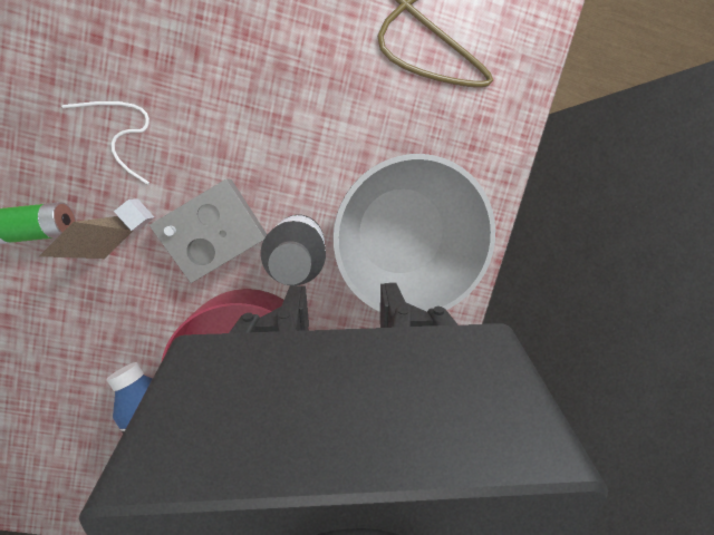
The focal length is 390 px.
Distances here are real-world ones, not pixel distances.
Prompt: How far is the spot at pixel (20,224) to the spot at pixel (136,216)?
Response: 3.8 inches

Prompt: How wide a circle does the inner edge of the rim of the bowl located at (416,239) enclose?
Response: 5.6 inches

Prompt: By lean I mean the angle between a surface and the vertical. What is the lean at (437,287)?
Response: 23°

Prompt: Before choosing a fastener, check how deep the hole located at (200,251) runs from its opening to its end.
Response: 0.4 inches

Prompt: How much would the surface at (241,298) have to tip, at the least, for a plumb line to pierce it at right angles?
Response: 90°

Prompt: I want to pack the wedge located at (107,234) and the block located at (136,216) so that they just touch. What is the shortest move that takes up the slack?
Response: 0.3 inches

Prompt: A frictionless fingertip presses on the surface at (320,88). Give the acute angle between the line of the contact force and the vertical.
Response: 0°

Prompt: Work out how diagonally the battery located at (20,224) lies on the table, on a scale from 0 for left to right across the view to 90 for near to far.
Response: 6°

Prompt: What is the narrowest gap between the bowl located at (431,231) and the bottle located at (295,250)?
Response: 0.3 inches

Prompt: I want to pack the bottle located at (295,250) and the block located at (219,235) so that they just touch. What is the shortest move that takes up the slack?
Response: 0.2 inches

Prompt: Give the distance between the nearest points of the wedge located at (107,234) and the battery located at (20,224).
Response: 0.5 inches

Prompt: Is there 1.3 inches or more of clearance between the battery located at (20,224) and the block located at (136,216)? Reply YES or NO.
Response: YES

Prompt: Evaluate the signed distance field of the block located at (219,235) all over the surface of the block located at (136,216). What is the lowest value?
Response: 0.3 inches

